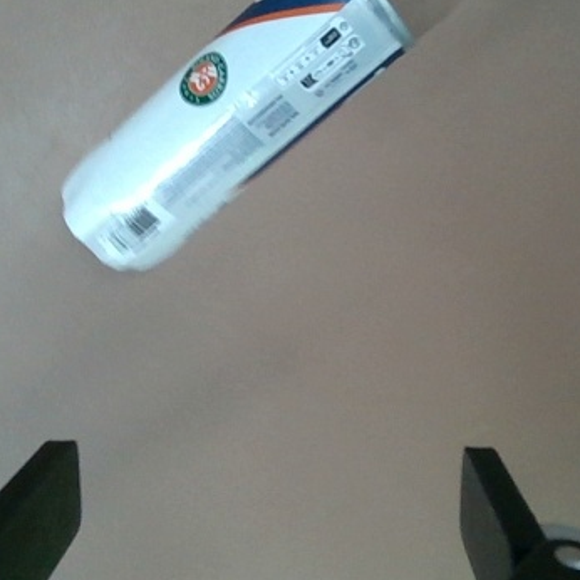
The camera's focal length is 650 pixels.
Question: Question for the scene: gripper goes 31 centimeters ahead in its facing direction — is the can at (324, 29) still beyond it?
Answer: No

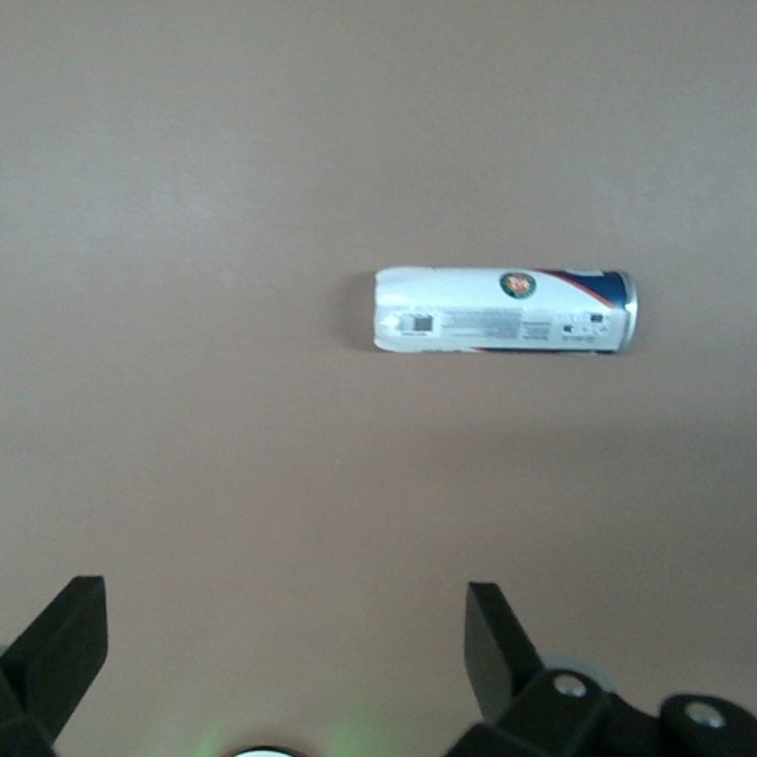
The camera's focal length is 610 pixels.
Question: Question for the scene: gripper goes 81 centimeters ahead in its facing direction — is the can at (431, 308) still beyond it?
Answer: No

